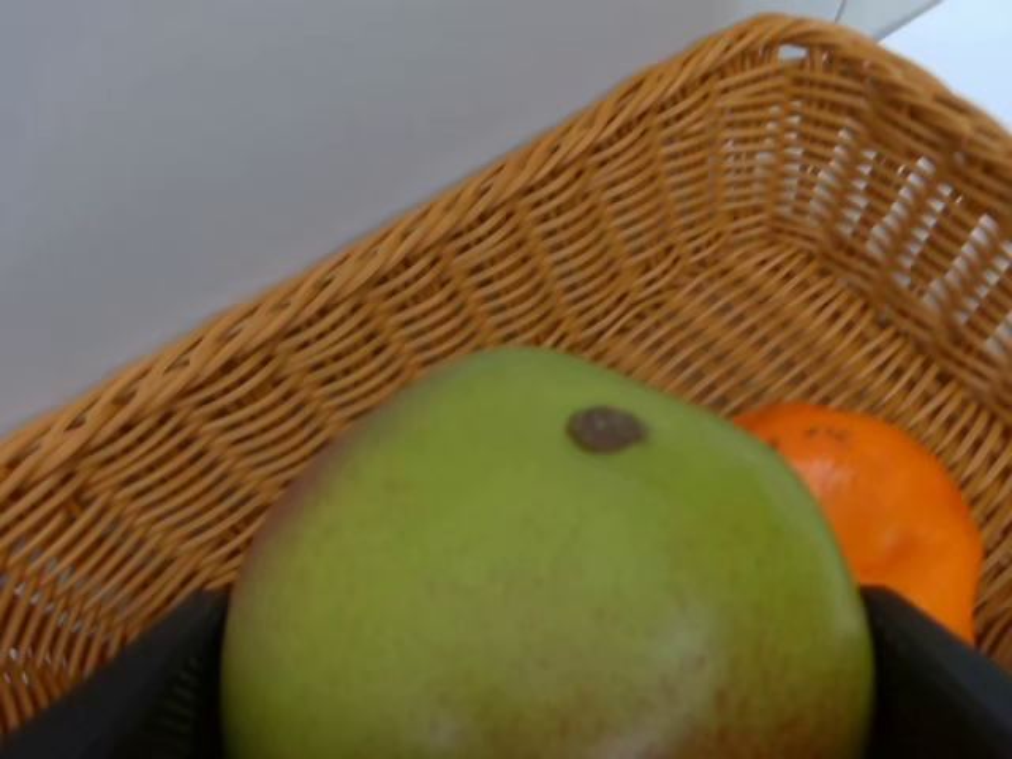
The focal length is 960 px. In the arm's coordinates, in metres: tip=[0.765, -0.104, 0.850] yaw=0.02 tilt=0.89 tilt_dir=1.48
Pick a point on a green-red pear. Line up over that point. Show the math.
Green-red pear: at (546, 587)
Spot straight below the gripper: (543, 619)
Error right in the picture ≈ -0.006 m
Error up in the picture ≈ -0.007 m, ignoring height (the point only appears above the landing spot because of the viewpoint)
Picture right, in the arm's axes = (cos(yaw), sin(yaw)) = (cos(0.02), sin(0.02)) = (1.000, 0.020)
Picture up, in the arm's axes = (-sin(yaw), cos(yaw)) = (-0.020, 1.000)
Move = error right × picture right + error up × picture up = -0.006 × (1.000, 0.020) + (-0.007) × (-0.020, 1.000) = (-0.006, -0.007) m
Goal = tip + move = (0.765, -0.104) + (-0.006, -0.007) = (0.759, -0.111) m
Length of the move = √((-0.006)² + (-0.007)²) = 0.009 m
Lined up to begin with (within 0.02 m)? 0.009 < 0.02, so yes
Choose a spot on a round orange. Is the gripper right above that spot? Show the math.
Round orange: at (878, 498)
Spot straight below the gripper: (543, 619)
Error right in the picture ≈ 0.079 m
Error up in the picture ≈ 0.039 m
Picture right, in the arm's axes = (cos(yaw), sin(yaw)) = (cos(0.02), sin(0.02)) = (1.000, 0.020)
Picture up, in the arm's axes = (-sin(yaw), cos(yaw)) = (-0.020, 1.000)
Move = error right × picture right + error up × picture up = 0.079 × (1.000, 0.020) + 0.039 × (-0.020, 1.000) = (0.078, 0.041) m
Goal = tip + move = (0.765, -0.104) + (0.078, 0.041) = (0.843, -0.063) m
Length of the move = √(0.078² + 0.041²) = 0.088 m
Lined up (within 0.02 m)? 0.088 ≥ 0.02, so no
